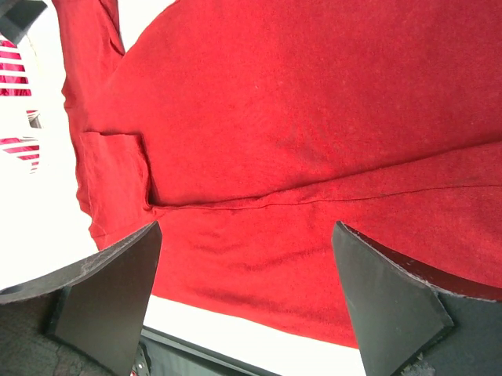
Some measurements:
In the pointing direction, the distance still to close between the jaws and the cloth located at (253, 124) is 14.0cm.
